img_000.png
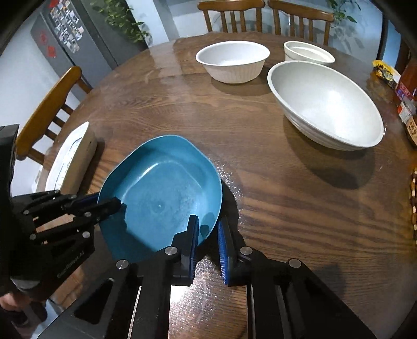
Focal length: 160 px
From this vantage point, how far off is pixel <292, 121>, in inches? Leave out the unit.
5.0
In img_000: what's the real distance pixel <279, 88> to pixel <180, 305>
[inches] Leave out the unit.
9.4
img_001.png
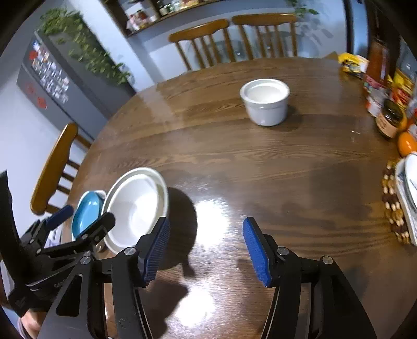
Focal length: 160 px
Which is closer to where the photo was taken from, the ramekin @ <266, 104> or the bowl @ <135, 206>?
ramekin
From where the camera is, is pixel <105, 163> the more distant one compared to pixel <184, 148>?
yes
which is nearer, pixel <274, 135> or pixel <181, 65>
pixel <274, 135>
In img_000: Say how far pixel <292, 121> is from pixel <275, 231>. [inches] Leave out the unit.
3.9
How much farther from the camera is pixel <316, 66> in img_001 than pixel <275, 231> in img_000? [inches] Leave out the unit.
7.7
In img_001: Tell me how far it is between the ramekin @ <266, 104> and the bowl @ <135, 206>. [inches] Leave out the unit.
10.8
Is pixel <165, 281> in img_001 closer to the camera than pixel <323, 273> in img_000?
no
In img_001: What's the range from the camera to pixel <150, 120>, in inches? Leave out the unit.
16.1
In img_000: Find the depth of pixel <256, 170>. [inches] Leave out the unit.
5.9
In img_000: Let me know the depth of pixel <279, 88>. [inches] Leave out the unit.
5.6
